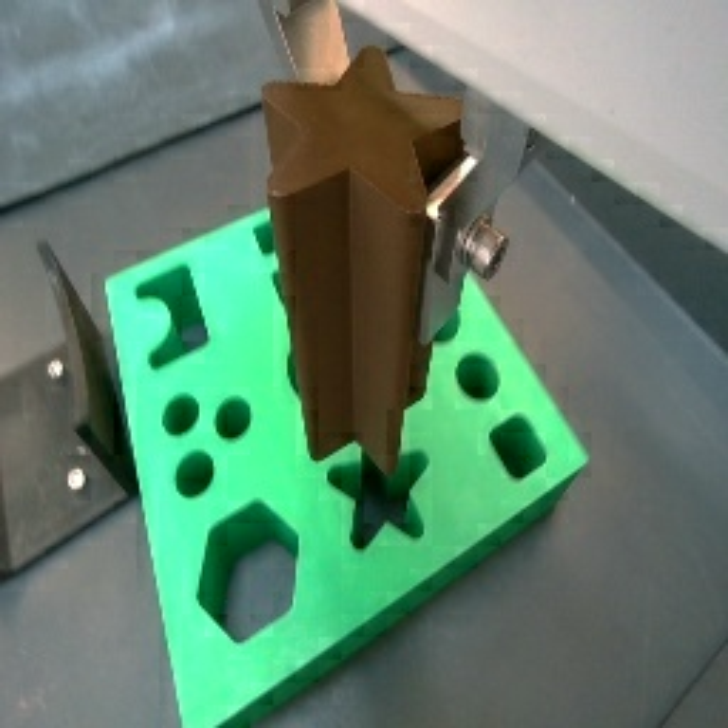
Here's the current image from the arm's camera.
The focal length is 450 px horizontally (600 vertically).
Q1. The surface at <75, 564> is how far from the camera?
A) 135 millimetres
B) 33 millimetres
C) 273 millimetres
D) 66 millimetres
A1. C)

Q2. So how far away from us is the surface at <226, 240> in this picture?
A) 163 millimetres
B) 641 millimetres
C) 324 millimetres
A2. C)

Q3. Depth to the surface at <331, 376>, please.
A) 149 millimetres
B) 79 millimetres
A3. A)

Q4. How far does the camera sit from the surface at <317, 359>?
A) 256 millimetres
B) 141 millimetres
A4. B)

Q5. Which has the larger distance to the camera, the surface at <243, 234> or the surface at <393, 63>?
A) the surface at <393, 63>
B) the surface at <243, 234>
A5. A)

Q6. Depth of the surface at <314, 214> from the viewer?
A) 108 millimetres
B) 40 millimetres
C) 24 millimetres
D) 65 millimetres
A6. A)

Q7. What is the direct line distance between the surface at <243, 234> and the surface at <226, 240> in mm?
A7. 13 millimetres

